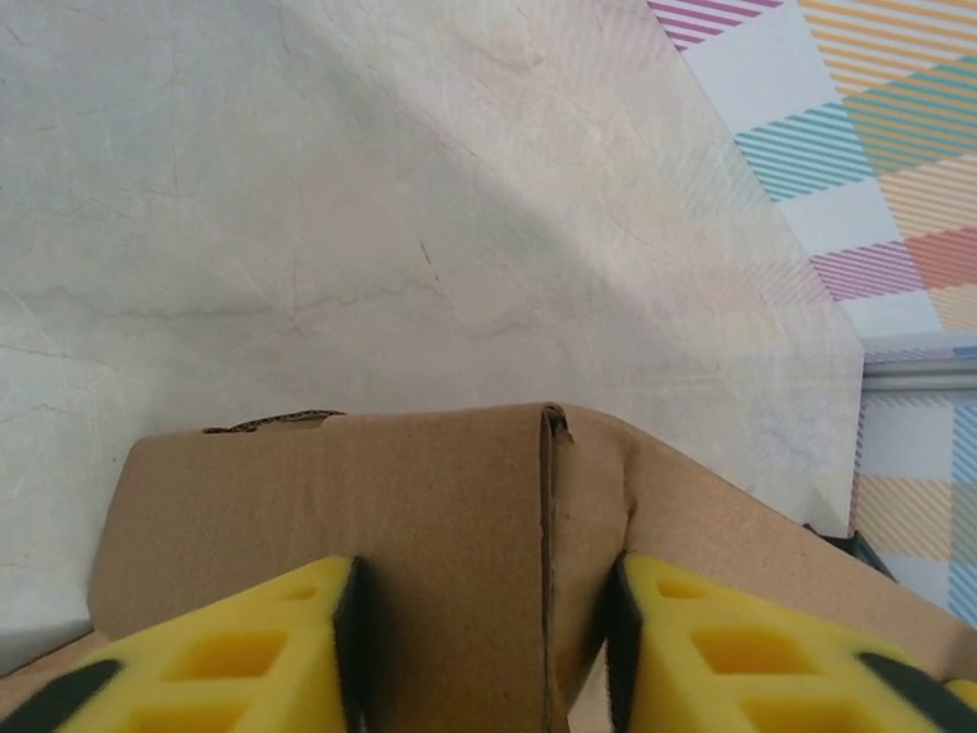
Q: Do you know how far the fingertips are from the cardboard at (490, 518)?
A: 1.9 cm
